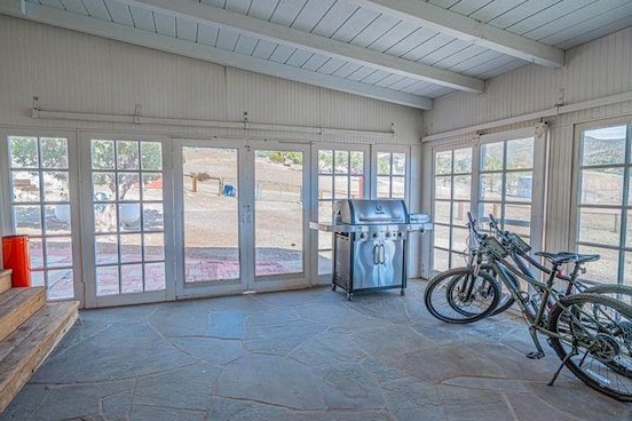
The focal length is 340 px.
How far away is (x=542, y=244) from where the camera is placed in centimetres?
343

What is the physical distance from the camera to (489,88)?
391 centimetres

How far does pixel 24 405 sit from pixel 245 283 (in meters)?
2.42

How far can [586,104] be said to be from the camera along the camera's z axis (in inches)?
117

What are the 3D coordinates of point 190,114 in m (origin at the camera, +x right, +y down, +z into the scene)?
(-1.45, -1.10, 3.77)

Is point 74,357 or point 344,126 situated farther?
point 344,126

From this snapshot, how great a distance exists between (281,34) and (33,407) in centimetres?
326

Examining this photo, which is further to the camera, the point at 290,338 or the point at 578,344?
the point at 290,338

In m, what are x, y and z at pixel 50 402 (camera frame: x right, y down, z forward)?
(-1.66, 1.20, 2.01)

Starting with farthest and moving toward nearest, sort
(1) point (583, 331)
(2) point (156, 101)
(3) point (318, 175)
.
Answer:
(3) point (318, 175), (2) point (156, 101), (1) point (583, 331)

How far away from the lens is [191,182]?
3858 millimetres

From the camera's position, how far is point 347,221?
13.2ft

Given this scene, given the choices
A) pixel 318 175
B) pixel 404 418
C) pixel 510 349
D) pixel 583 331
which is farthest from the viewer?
pixel 318 175

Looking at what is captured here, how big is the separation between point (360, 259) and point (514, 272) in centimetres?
160

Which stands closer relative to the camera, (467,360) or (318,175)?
(467,360)

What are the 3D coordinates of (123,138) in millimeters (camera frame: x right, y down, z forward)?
(-2109, -781, 3539)

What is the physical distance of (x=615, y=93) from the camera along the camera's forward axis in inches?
111

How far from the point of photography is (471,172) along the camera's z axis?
419cm

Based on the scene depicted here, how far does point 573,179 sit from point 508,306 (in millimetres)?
1280

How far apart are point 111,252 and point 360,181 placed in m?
3.18

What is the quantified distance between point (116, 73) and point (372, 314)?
3739 mm

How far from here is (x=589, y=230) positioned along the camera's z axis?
3077 millimetres

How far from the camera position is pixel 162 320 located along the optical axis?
10.7 ft
